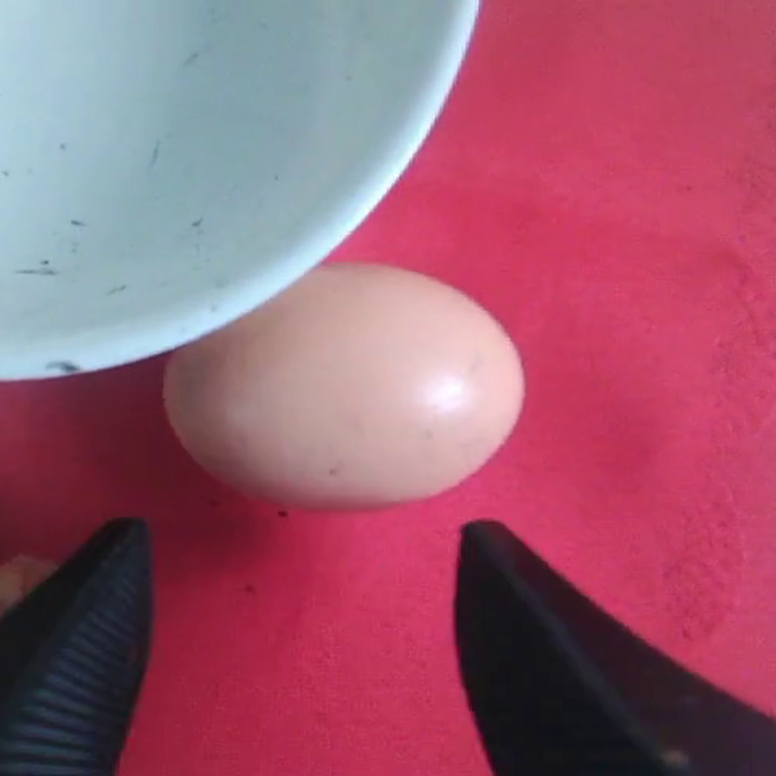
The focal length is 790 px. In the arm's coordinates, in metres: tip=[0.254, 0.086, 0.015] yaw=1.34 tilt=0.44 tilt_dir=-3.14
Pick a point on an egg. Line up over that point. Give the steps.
Egg: at (362, 392)
Going straight down, the gripper lands at: (322, 549)
Offset right in the picture ~ 0.007 m
Offset up in the picture ~ 0.028 m
Picture right, in the arm's axes = (cos(yaw), sin(yaw)) = (cos(1.34), sin(1.34)) = (0.229, 0.973)
Picture up, in the arm's axes = (-sin(yaw), cos(yaw)) = (-0.973, 0.229)
Move = offset right * picture right + offset up * picture up = 0.007 * (0.229, 0.973) + 0.028 * (-0.973, 0.229) = (-0.026, 0.013) m
Goal = tip + move = (0.254, 0.086) + (-0.026, 0.013) = (0.228, 0.099) m
Distance to move = sqrt((-0.026)**2 + 0.013**2) = 0.029 m
Lined up to begin with (within 0.02 m)? 0.029 >= 0.02, so no
